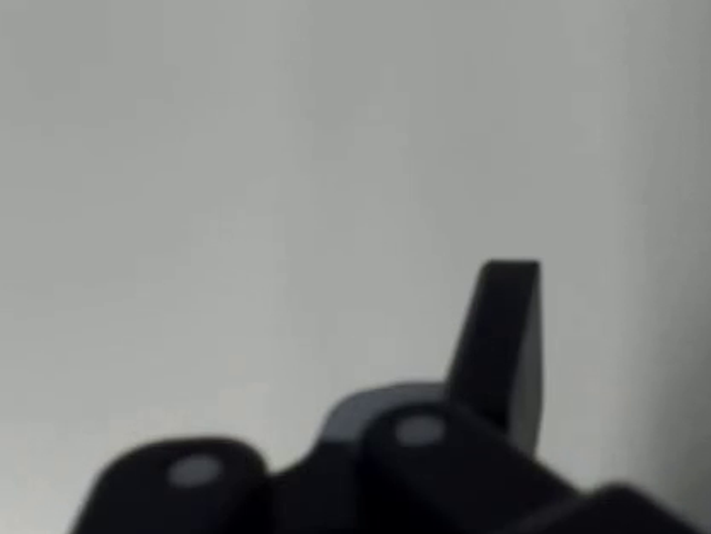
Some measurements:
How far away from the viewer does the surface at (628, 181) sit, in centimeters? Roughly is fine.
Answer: It's roughly 38 cm from the lens.
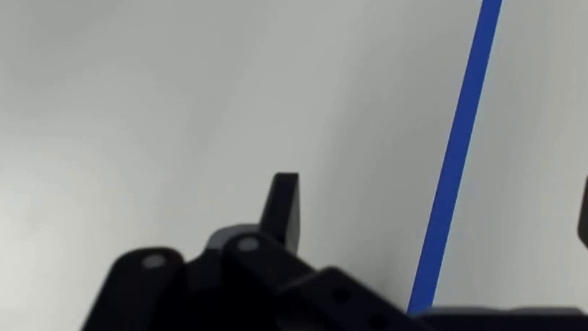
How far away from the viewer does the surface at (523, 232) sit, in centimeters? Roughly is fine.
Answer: It's roughly 53 cm from the lens.
